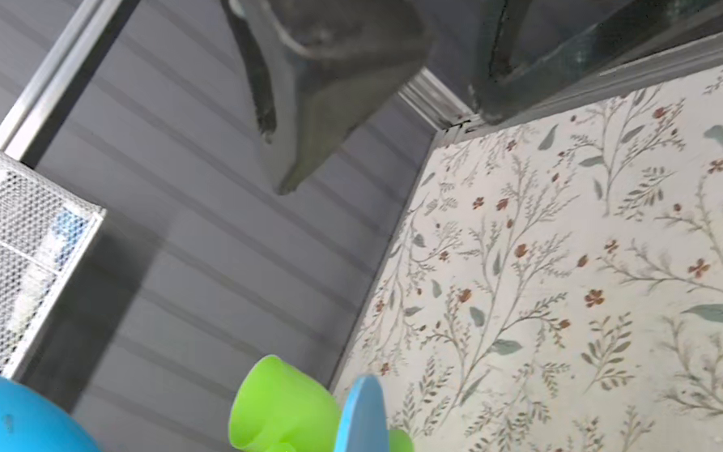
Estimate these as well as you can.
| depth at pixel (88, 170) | 590 millimetres |
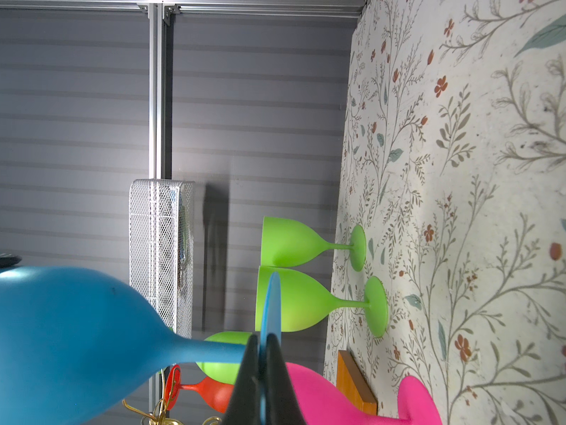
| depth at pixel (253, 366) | 75 millimetres |
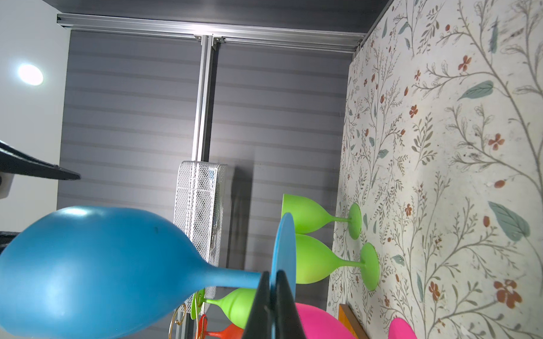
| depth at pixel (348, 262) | 365 millimetres |
